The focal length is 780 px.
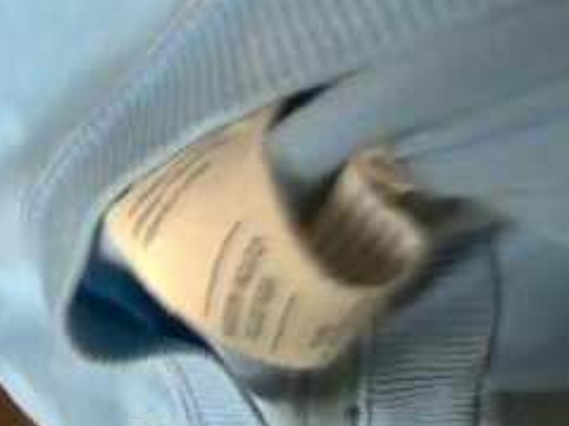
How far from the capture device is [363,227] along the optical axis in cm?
7.9

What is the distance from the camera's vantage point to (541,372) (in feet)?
0.334

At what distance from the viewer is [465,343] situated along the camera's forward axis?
9.8 cm

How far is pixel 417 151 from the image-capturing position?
7.4 centimetres

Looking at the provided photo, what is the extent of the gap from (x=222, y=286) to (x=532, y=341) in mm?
41

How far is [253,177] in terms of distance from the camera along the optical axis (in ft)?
0.260

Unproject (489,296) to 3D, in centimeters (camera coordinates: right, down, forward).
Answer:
(2.5, 1.0, 9.3)

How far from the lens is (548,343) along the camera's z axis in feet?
0.323

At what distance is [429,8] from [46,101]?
0.064m

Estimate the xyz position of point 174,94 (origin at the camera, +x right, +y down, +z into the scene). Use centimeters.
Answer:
(-1.1, -1.2, 8.0)

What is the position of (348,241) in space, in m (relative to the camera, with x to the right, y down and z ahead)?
(0.007, 0.003, 0.080)

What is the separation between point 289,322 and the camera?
0.280 feet

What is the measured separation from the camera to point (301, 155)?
0.077 meters

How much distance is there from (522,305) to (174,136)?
0.154ft

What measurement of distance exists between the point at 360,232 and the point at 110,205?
0.097ft

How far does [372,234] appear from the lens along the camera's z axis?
79mm
